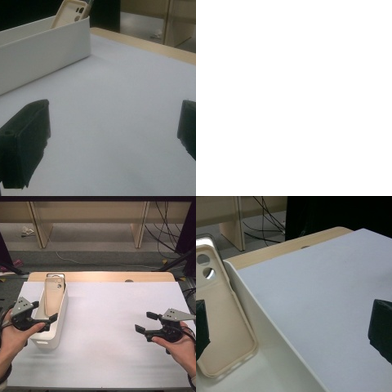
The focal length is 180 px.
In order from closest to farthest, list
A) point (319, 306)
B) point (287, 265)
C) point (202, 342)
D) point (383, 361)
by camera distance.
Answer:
point (202, 342)
point (383, 361)
point (319, 306)
point (287, 265)

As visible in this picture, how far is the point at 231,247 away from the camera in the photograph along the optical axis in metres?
1.871

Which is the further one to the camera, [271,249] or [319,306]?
[271,249]

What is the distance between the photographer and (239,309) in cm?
25.4

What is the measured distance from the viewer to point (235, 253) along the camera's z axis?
5.874 feet

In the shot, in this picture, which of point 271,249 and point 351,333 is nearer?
point 351,333

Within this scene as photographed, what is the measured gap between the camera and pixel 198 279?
233 mm

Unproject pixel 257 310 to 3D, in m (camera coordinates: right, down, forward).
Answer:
(-0.043, 0.020, 0.204)

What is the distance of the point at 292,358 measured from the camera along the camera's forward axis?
0.165 metres

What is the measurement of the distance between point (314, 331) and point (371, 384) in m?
0.103

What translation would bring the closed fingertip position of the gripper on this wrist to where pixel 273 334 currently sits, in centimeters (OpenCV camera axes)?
(-1.8, 3.5, 7.1)

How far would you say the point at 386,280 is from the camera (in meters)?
0.430

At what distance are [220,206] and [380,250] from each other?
4.659ft

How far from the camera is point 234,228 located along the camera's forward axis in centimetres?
174.3

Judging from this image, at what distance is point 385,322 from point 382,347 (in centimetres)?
1.3

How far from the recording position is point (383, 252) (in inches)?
21.04

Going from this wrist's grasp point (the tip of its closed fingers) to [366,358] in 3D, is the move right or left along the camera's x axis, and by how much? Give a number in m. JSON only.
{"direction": "right", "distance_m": 0.107}

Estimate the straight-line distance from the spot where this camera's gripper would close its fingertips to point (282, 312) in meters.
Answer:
0.209

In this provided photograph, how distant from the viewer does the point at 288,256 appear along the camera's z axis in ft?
1.565

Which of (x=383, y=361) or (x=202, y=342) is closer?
(x=202, y=342)

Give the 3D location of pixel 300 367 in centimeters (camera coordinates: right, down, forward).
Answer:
(0.5, 6.5, 15.8)

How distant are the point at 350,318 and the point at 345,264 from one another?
7.39 inches

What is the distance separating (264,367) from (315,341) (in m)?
0.089

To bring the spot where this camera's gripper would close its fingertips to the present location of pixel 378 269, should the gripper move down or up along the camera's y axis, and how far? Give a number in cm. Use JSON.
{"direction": "up", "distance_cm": 6.7}

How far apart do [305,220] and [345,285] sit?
134.6cm

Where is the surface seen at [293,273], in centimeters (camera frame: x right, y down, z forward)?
(-0.2, -4.7, 41.6)

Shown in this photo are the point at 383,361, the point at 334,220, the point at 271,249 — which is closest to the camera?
the point at 383,361
